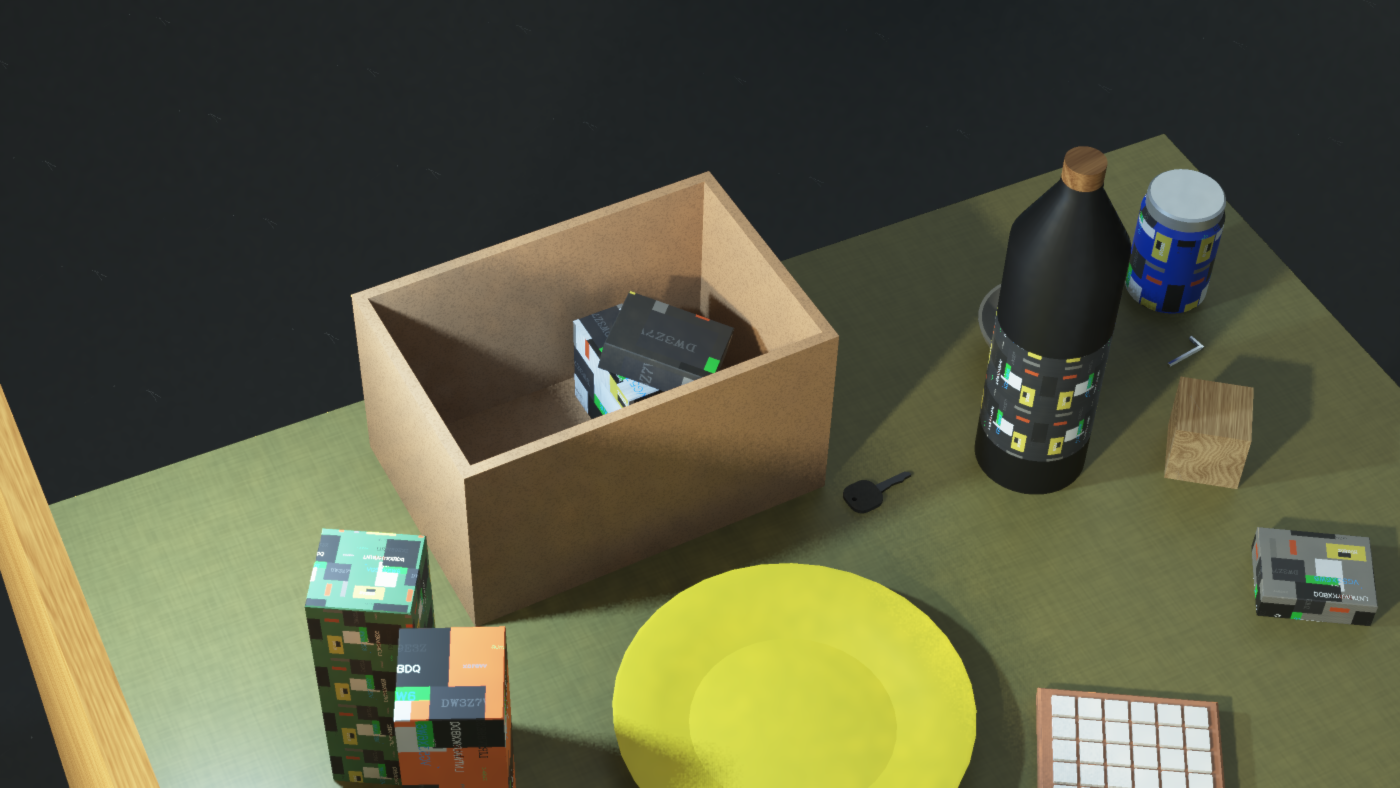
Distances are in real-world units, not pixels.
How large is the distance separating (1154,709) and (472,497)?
51.2 centimetres

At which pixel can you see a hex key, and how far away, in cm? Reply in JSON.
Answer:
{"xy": [1189, 353], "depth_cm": 194.4}

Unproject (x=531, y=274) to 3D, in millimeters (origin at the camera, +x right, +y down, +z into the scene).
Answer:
(-129, -92, 1802)

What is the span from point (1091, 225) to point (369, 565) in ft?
1.829

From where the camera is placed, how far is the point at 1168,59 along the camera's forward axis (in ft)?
10.724

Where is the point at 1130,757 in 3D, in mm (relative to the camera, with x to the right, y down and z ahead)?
(304, 257, 1662)

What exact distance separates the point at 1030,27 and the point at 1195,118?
0.917 feet

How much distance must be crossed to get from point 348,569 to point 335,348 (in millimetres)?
1367

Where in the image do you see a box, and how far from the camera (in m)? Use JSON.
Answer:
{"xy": [364, 642], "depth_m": 1.525}

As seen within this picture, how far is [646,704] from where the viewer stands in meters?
1.682

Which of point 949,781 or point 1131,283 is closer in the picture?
point 949,781

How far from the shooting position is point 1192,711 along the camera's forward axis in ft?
5.533

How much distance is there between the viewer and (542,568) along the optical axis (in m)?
1.734

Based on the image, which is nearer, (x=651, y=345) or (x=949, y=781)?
(x=949, y=781)

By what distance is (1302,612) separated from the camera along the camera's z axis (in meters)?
1.758

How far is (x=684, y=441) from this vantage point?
1713mm

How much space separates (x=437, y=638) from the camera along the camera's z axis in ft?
4.868

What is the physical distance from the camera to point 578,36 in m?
3.273
